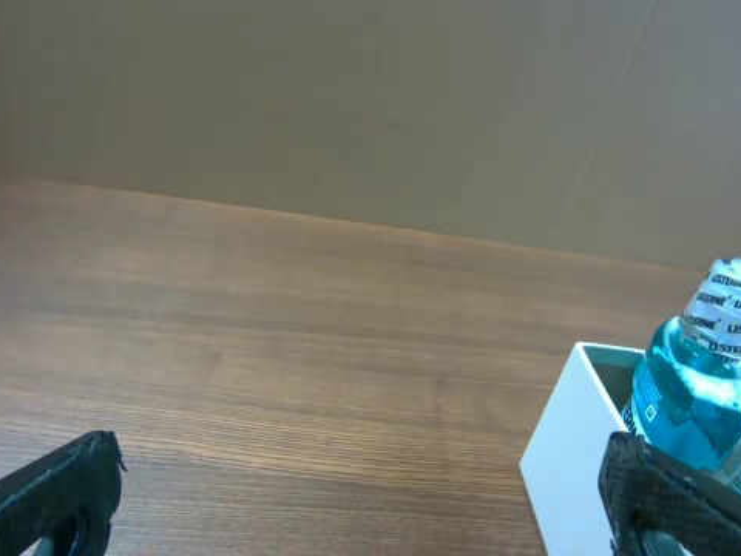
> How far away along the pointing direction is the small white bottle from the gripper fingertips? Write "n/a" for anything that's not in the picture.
n/a
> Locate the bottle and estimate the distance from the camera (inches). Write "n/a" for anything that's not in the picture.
(710, 379), 7.9 inches
